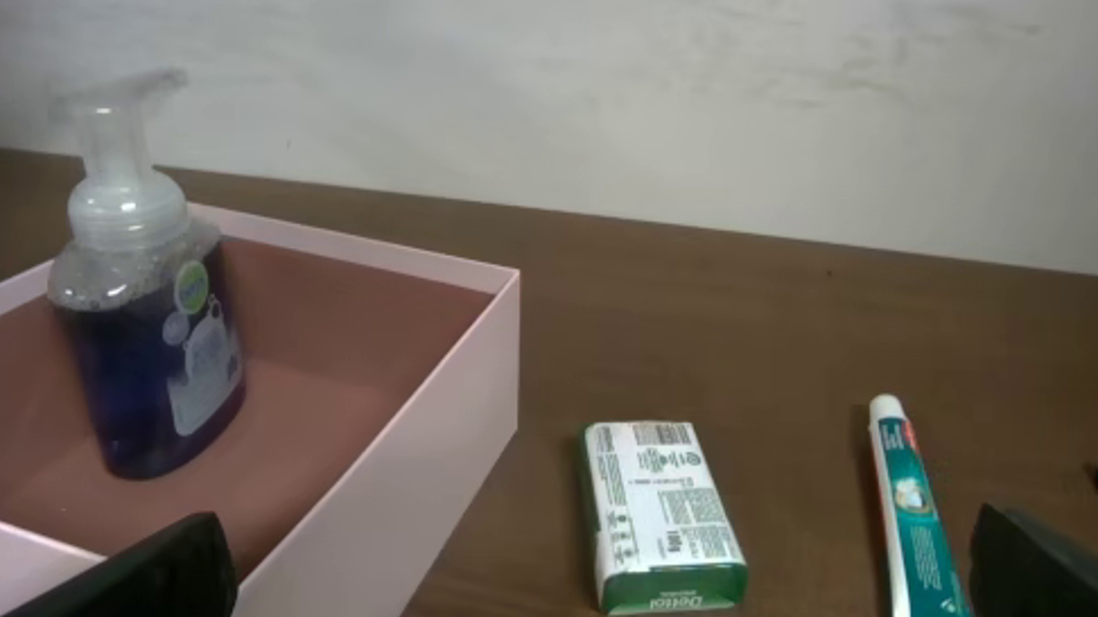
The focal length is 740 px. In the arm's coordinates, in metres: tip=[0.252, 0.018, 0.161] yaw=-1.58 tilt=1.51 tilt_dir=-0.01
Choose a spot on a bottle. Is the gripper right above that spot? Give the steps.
Bottle: at (134, 279)
Going straight down, the gripper lands: below the picture
Error right in the picture ≈ -0.179 m
Error up in the picture ≈ 0.191 m
Picture right, in the arm's axes = (cos(yaw), sin(yaw)) = (cos(-1.58), sin(-1.58)) = (-0.009, -1.000)
Picture up, in the arm's axes = (-sin(yaw), cos(yaw)) = (1.000, -0.009)
Move = error right × picture right + error up × picture up = -0.179 × (-0.009, -1.000) + 0.191 × (1.000, -0.009) = (0.193, 0.177) m
New position = tip + move = (0.252, 0.018) + (0.193, 0.177) = (0.445, 0.195) m
Distance to move = √(0.193² + 0.177²) = 0.262 m
Lined up (within 0.02 m)? 0.262 ≥ 0.02, so no
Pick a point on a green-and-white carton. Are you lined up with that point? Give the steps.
Green-and-white carton: at (667, 550)
Going straight down, the gripper lands: below the picture
Error right in the picture ≈ 0.041 m
Error up in the picture ≈ 0.132 m
Picture right, in the arm's axes = (cos(yaw), sin(yaw)) = (cos(-1.58), sin(-1.58)) = (-0.009, -1.000)
Picture up, in the arm's axes = (-sin(yaw), cos(yaw)) = (1.000, -0.009)
Move = error right × picture right + error up × picture up = 0.041 × (-0.009, -1.000) + 0.132 × (1.000, -0.009) = (0.132, -0.042) m
New position = tip + move = (0.252, 0.018) + (0.132, -0.042) = (0.384, -0.024) m
Distance to move = √(0.132² + (-0.042)²) = 0.139 m
Lined up (within 0.02 m)? 0.139 ≥ 0.02, so no
